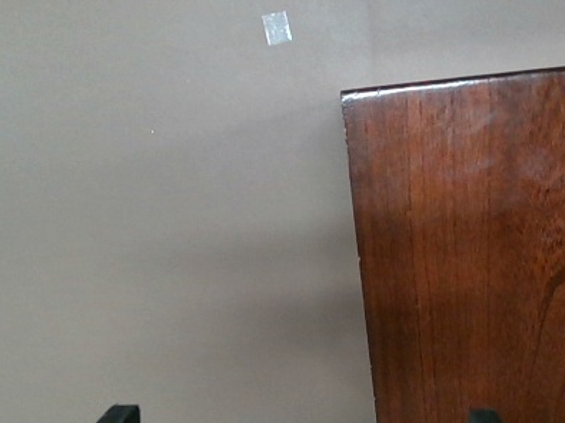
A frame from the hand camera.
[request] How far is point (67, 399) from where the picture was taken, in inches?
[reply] 25.8
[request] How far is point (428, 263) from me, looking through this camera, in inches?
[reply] 14.6
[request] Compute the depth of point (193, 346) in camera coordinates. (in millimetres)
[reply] 627
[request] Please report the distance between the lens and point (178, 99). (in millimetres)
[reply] 580
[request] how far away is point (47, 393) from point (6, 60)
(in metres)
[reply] 0.367
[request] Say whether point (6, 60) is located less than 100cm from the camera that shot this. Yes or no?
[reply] yes
